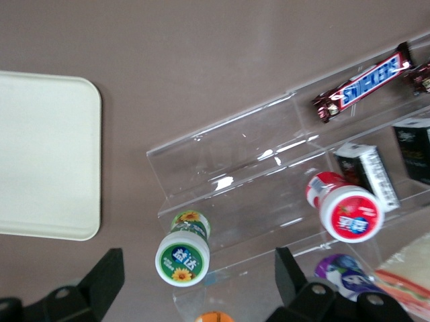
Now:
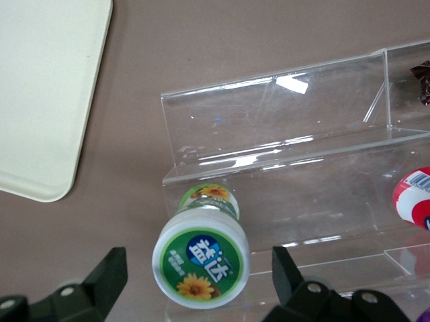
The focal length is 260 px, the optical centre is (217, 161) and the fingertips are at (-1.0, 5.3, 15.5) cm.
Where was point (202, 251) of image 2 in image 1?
[180, 255]
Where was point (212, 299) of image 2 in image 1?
[192, 279]
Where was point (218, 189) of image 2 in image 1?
[191, 214]
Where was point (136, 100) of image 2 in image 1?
[130, 159]
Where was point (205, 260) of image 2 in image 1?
[182, 259]
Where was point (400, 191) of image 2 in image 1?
[307, 191]
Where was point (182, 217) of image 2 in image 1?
[167, 238]
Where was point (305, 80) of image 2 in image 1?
[242, 121]
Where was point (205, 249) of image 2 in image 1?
[181, 253]
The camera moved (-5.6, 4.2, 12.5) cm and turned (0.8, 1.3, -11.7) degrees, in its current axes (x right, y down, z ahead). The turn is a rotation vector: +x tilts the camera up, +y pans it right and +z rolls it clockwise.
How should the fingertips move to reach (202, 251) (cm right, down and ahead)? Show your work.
Same point in image 1: (180, 255)
Lens distortion: small
Without the rotation = (180, 255) rotated by (-0.8, -1.3, 11.7) degrees = (155, 249)
Shift in x = 155 - 202 = -47 px
Pixels from centre = 155 - 217 = -62 px
Depth = (focal length * move right - pixels from centre * move ahead) / shift = (260 * (-5.6) - (-62) * 12.5) / (-47) = (-1456 - (-775)) / (-47) = -681 / (-47) = 14.5 cm
Right of the camera = (x - centre x) * depth / focal length = (202 - 217) * 14.5 / 260 = -0.8 cm
Down from the camera = (y - centre y) * depth / focal length = (251 - 161) * 14.5 / 260 = 5.0 cm
Offset = (right, down, depth) - fingertips = (-0.8, 5.0, 14.5) - (-1.0, 5.3, 15.5) = (0.2, -0.3, -1.0) cm
If I closed now, would that point be between the fingertips? yes
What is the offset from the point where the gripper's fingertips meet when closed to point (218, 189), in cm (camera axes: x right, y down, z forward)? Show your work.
Same point in image 1: (191, 214)
Lens distortion: small
Without the rotation = (191, 214) rotated by (-0.8, -1.3, 11.7) degrees = (174, 211)
Shift in x = 174 - 218 = -44 px
Pixels from centre = 174 - 217 = -43 px
Depth = (focal length * move right - pixels from centre * move ahead) / shift = (260 * (-5.6) - (-43) * 12.5) / (-44) = (-1456 - (-537.5)) / (-44) = -918.5 / (-44) = 20.9 cm
Right of the camera = (x - centre x) * depth / focal length = (218 - 217) * 20.9 / 260 = 0.1 cm
Down from the camera = (y - centre y) * depth / focal length = (189 - 161) * 20.9 / 260 = 2.3 cm
Offset = (right, down, depth) - fingertips = (0.1, 2.3, 20.9) - (-1.0, 5.3, 15.5) = (1.1, -3.0, 5.4) cm
If I closed now, would that point be between the fingertips? no
